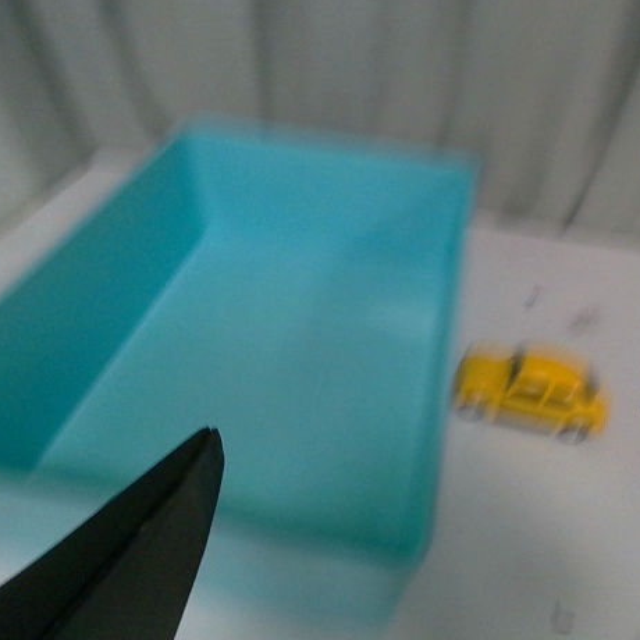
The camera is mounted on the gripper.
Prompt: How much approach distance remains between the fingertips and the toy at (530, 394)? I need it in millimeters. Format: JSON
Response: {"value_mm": 210}

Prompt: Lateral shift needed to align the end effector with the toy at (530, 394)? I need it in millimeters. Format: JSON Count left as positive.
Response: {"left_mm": -85}

